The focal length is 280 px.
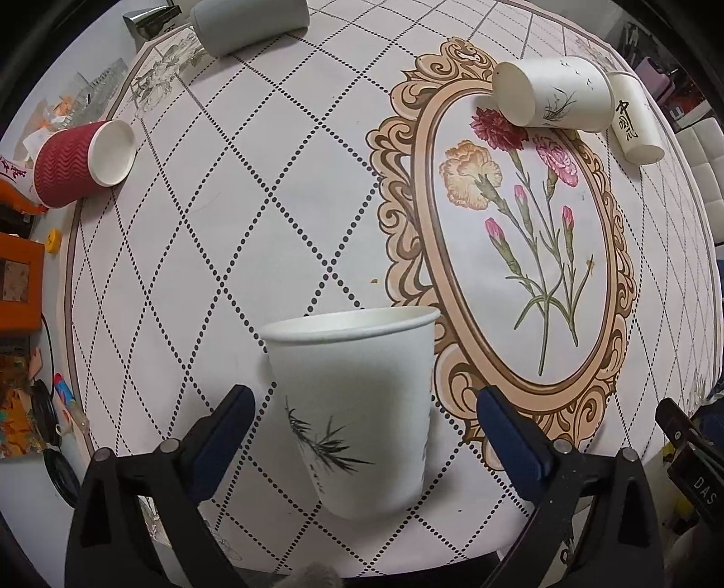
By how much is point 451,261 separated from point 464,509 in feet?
0.546

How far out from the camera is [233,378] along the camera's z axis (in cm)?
15.3

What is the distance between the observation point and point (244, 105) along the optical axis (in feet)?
0.542

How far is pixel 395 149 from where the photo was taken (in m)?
0.160

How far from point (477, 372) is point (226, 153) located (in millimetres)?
224

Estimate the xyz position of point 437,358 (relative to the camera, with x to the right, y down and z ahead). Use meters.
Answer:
(0.042, 0.029, 0.152)

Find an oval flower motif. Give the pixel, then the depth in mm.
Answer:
[520, 235], 155 mm

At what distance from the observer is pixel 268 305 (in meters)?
0.155

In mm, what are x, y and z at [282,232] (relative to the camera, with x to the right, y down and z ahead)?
(-49, -44, 158)

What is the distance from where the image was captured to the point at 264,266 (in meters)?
0.156

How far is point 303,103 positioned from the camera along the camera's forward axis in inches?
6.45

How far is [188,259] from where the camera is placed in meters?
0.158

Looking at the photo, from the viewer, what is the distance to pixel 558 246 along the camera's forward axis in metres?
0.154

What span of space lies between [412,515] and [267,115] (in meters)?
0.303

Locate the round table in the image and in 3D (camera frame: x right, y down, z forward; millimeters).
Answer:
(271, 180), at (-60, -82, 160)

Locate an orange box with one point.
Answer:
(17, 284)

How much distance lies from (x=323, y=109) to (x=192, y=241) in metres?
0.131
